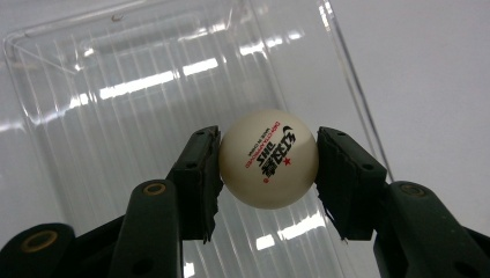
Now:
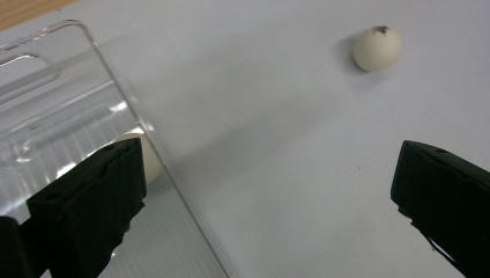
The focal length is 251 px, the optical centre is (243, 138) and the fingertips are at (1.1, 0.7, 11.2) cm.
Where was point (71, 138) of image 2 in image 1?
[147, 49]
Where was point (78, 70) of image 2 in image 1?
out of view
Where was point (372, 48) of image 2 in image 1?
out of view
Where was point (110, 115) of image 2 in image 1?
[200, 30]
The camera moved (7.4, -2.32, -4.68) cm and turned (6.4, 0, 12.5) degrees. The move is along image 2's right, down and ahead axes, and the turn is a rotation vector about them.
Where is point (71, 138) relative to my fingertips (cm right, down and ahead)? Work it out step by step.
Match in image 1: (147, 49)
Lens distortion: small
Corrected for the turn = (147, 49) rotated by (-6.4, 0, -12.5) degrees = (136, 101)
Shift in x = 136 − 71 = 65 px
Pixels from centre = 136 − 243 = -107 px
Depth = (focal length × move right − pixels from centre × move ahead) ÷ shift = (251 × 7.4 − (-107) × (-4.68)) ÷ 65 = (1857.4 − 500.76) ÷ 65 = 1356.64 ÷ 65 = 20.9 cm
Right of the camera ≈ -14.5 cm
Down from the camera ≈ 0.0 cm
From the fingertips = (right, down, depth) − fingertips = (-14.5, 0.0, 20.9) − (1.1, 0.7, 11.2) = (-15.6, -0.7, 9.7) cm
Would the fingertips close on that exact spot? no
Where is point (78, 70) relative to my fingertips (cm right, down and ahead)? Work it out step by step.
Match in image 1: out of view, so can't triangulate
Estimated depth ≈ 21.6 cm
Right of the camera ≈ -14.4 cm
Down from the camera ≈ -6.0 cm
From the fingertips = (right, down, depth) − fingertips = (-14.4, -6.0, 21.6) − (1.1, 0.7, 11.2) = (-15.5, -6.7, 10.4) cm
Would the fingertips close on that exact spot? no
